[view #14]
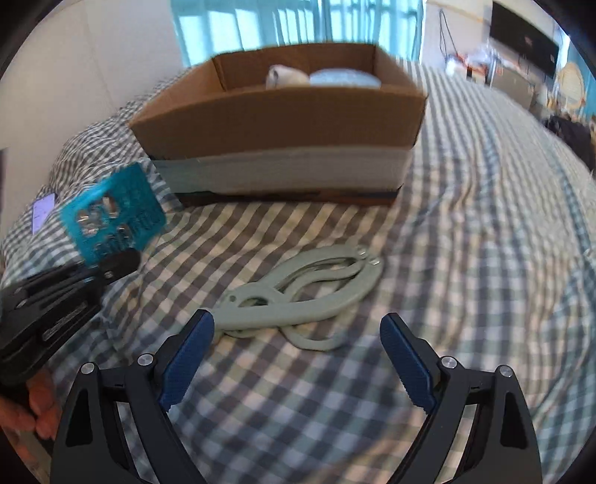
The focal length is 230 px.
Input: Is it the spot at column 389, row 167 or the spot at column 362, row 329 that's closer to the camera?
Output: The spot at column 362, row 329
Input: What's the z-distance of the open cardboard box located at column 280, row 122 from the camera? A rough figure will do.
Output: 5 inches
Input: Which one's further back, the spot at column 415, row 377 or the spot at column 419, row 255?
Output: The spot at column 419, row 255
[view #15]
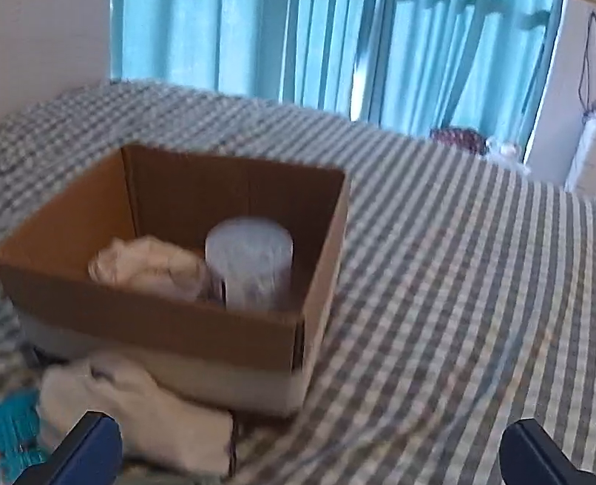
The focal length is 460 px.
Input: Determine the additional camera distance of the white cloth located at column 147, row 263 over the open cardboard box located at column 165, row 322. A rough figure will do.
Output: 5 inches
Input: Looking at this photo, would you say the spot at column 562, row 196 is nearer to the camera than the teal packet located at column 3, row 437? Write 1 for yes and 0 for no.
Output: 0
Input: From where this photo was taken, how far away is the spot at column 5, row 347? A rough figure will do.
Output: 12 inches
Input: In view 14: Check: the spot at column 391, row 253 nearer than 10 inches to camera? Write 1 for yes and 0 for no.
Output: 1
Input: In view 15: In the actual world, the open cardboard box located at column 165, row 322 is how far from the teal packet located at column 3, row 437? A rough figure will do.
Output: 6 inches
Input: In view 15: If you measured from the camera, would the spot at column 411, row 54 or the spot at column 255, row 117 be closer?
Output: The spot at column 255, row 117
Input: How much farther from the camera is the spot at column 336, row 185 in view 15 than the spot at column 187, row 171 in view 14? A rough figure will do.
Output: 8 inches
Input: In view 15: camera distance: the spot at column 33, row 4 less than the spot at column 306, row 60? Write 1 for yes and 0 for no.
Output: 1
